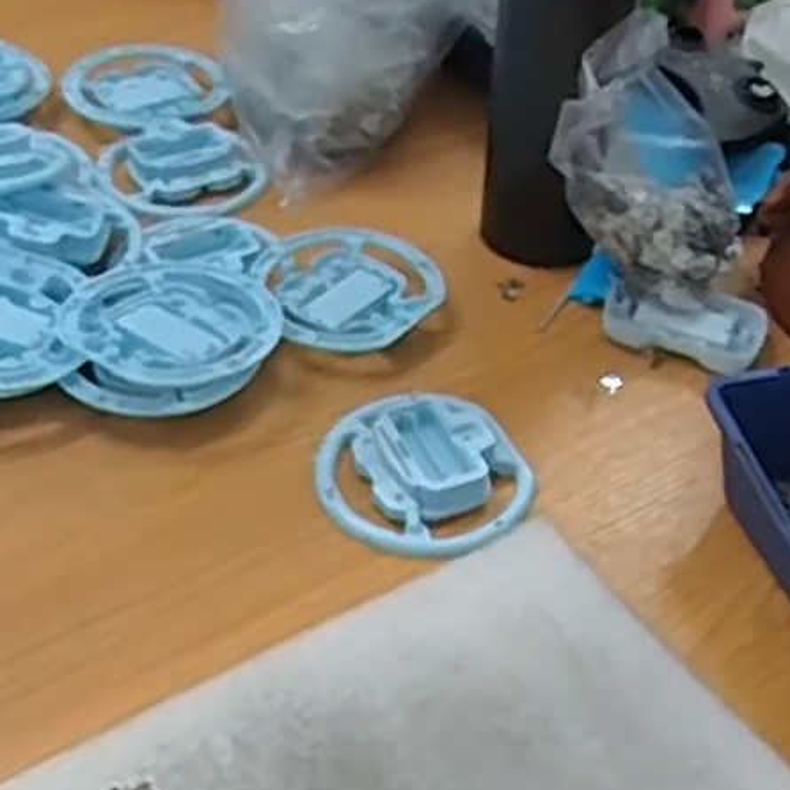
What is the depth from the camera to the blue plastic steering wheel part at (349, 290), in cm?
67.7
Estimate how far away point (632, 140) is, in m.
0.630
